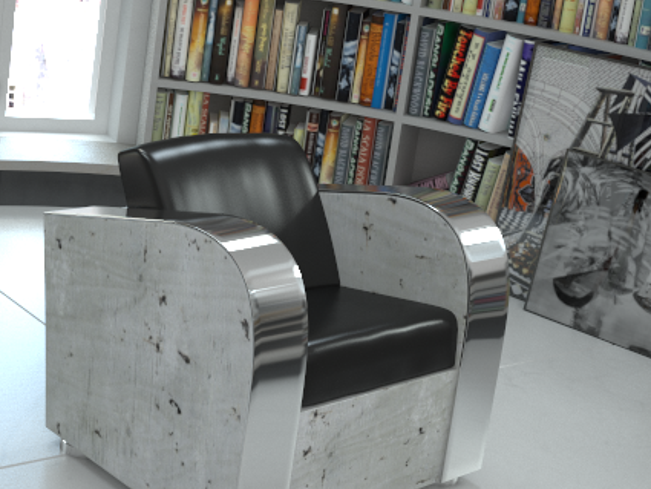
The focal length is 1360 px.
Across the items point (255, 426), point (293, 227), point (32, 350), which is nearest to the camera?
point (255, 426)

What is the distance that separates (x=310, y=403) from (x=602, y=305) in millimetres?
1887

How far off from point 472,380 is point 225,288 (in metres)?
0.78

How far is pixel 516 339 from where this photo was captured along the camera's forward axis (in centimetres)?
436

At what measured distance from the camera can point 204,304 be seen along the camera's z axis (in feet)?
8.94

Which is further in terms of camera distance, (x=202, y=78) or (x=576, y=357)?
(x=202, y=78)

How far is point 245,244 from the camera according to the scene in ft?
8.87

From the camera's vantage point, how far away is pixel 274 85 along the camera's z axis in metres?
4.98

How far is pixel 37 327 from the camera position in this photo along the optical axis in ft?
12.6

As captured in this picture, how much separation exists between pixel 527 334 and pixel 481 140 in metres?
0.76

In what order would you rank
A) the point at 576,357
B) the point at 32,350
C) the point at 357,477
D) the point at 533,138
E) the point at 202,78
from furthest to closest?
the point at 202,78 > the point at 533,138 > the point at 576,357 > the point at 32,350 > the point at 357,477

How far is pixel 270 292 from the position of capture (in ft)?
8.75

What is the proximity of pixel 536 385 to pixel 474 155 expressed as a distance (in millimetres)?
1120

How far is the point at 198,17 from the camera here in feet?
16.0

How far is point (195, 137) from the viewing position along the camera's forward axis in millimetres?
3241

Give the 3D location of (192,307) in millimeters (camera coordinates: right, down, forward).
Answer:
(-270, 127, 2754)

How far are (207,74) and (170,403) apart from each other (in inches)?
92.0

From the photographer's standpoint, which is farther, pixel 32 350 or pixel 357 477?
pixel 32 350

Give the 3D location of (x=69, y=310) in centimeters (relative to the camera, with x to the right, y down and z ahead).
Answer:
(-58, 15, 306)

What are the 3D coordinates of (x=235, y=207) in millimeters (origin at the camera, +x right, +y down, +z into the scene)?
(-213, -86, 3205)

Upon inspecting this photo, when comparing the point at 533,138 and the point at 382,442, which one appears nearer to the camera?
the point at 382,442

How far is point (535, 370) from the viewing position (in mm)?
4130

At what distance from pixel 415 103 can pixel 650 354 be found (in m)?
1.20
